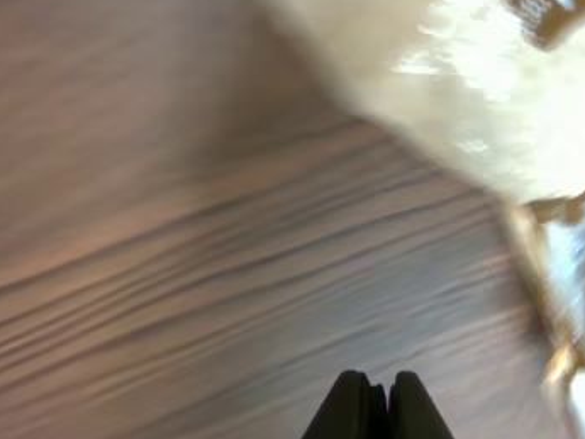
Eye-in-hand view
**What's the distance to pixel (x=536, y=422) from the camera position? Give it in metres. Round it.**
0.21 metres

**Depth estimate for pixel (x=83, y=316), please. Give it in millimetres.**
193 millimetres

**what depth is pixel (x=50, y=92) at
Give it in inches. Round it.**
7 inches

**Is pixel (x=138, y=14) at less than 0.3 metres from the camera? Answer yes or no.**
yes

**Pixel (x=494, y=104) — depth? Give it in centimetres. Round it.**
13 centimetres

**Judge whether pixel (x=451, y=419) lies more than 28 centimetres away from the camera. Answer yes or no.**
no

